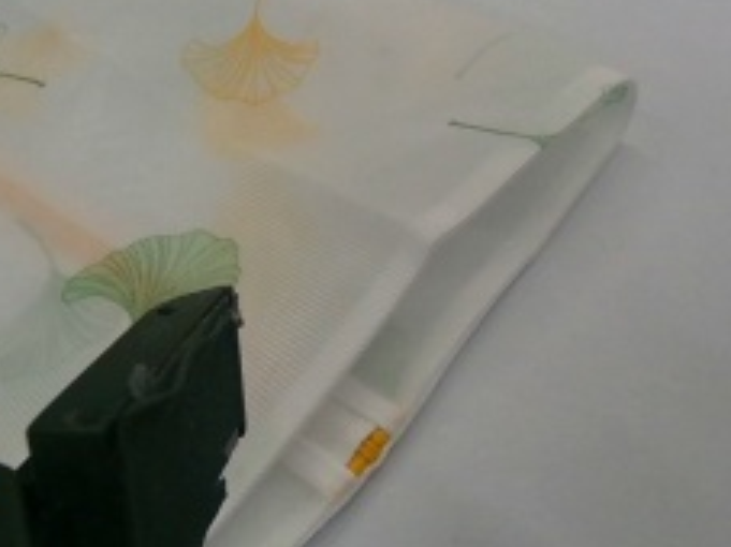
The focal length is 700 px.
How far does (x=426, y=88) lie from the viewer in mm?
254

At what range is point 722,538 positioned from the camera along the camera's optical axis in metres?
0.152

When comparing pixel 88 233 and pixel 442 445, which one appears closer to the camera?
pixel 442 445

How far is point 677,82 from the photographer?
242 millimetres

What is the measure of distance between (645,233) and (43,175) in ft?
0.659

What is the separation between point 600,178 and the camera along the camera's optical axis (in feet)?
0.721

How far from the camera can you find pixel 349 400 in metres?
0.185

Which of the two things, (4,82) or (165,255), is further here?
(4,82)

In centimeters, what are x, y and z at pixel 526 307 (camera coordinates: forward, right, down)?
(19.5, 4.6, 1.0)

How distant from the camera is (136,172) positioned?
247 millimetres

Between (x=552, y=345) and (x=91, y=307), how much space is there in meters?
0.134

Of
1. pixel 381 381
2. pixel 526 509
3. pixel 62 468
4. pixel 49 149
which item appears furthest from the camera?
pixel 49 149

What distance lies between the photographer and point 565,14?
27.6 cm

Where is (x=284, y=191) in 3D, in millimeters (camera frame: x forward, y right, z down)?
(233, -25, -27)

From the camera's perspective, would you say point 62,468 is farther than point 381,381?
No

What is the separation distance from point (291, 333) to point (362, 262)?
3.1 centimetres

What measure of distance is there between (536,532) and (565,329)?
0.185ft

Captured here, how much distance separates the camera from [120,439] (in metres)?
0.068

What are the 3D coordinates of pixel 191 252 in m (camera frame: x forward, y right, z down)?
(0.222, -0.053, -0.006)

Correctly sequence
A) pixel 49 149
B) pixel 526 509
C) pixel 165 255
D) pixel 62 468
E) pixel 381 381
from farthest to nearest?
pixel 49 149, pixel 165 255, pixel 381 381, pixel 526 509, pixel 62 468

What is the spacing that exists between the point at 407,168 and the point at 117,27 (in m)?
0.151

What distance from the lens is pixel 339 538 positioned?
0.165m
